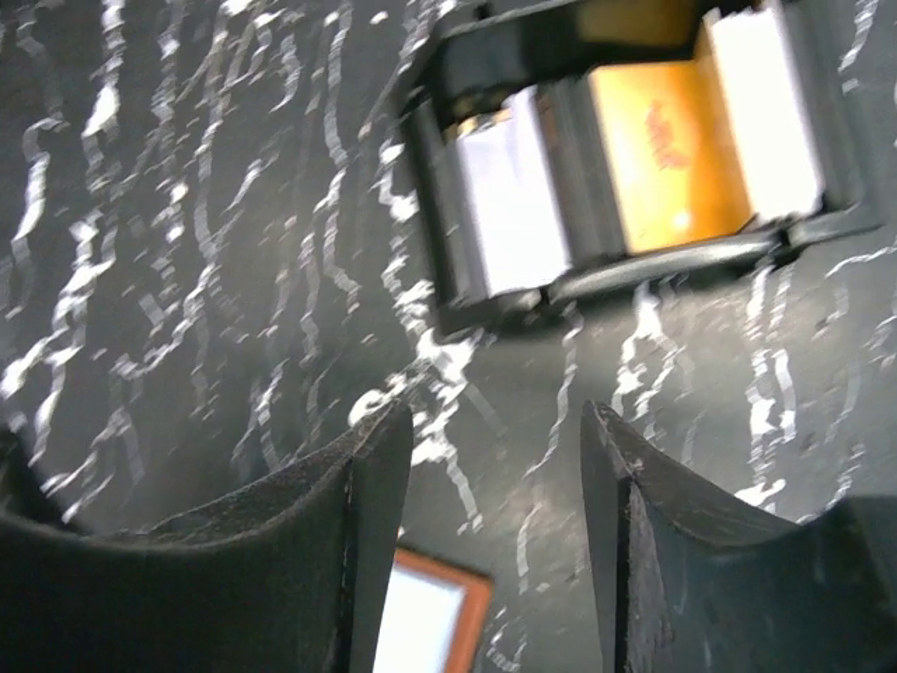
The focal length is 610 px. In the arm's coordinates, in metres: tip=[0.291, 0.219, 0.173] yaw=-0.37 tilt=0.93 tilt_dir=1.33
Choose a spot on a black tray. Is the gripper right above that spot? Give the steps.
Black tray: pixel (658, 260)
Going straight down, the gripper lands at: (559, 393)
Error right in the picture: about 0.046 m
Error up in the picture: about 0.051 m
Picture right, in the arm's axes = (cos(yaw), sin(yaw)) = (cos(-0.37), sin(-0.37)) = (0.932, -0.362)
Picture up, in the arm's axes = (-sin(yaw), cos(yaw)) = (0.362, 0.932)
Move = error right * picture right + error up * picture up = 0.046 * (0.932, -0.362) + 0.051 * (0.362, 0.932) = (0.061, 0.031) m
New position = tip + move = (0.291, 0.219) + (0.061, 0.031) = (0.352, 0.250) m
Distance to move = sqrt(0.061^2 + 0.031^2) = 0.068 m
Lined up (within 0.02 m)? 0.068 >= 0.02, so no
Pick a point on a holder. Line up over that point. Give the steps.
Holder: pixel (436, 617)
Going straight down, the gripper lands at: (559, 393)
Error right in the picture: about -0.062 m
Error up in the picture: about -0.111 m
Picture right, in the arm's axes = (cos(yaw), sin(yaw)) = (cos(-0.37), sin(-0.37)) = (0.932, -0.362)
Picture up, in the arm's axes = (-sin(yaw), cos(yaw)) = (0.362, 0.932)
Move = error right * picture right + error up * picture up = -0.062 * (0.932, -0.362) + (-0.111) * (0.362, 0.932) = (-0.098, -0.081) m
New position = tip + move = (0.291, 0.219) + (-0.098, -0.081) = (0.193, 0.138) m
Distance to move = sqrt((-0.098)^2 + (-0.081)^2) = 0.127 m
Lined up already (within 0.02 m)? 0.127 >= 0.02, so no
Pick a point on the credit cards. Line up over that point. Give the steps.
Credit cards: pixel (666, 140)
Going straight down, the gripper lands at: (559, 393)
Error right in the picture: about 0.053 m
Error up in the picture: about 0.115 m
Picture right, in the arm's axes = (cos(yaw), sin(yaw)) = (cos(-0.37), sin(-0.37)) = (0.932, -0.362)
Picture up, in the arm's axes = (-sin(yaw), cos(yaw)) = (0.362, 0.932)
Move = error right * picture right + error up * picture up = 0.053 * (0.932, -0.362) + 0.115 * (0.362, 0.932) = (0.091, 0.088) m
New position = tip + move = (0.291, 0.219) + (0.091, 0.088) = (0.382, 0.307) m
Distance to move = sqrt(0.091^2 + 0.088^2) = 0.127 m
Lined up already (within 0.02 m)? 0.127 >= 0.02, so no
